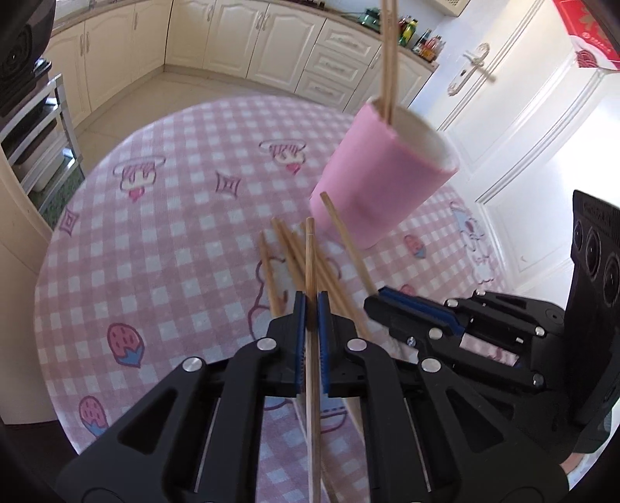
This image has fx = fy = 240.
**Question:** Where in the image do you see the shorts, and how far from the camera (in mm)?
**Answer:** not visible

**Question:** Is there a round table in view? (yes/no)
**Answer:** yes

